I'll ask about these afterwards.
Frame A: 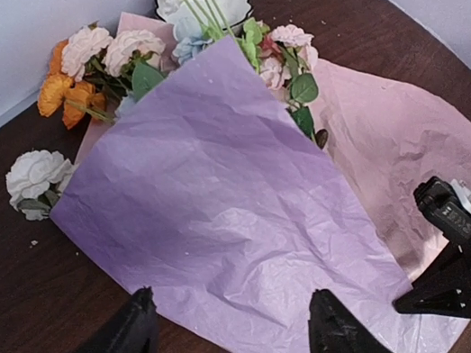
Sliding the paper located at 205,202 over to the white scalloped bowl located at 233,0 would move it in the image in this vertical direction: up.
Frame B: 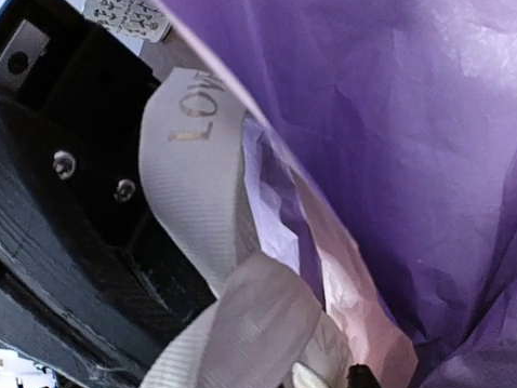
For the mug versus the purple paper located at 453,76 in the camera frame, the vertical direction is up.
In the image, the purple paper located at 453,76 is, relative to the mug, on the right.
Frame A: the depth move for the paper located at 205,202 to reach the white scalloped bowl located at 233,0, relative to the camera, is farther
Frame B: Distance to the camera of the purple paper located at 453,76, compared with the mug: closer.
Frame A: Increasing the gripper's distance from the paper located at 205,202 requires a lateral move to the right.
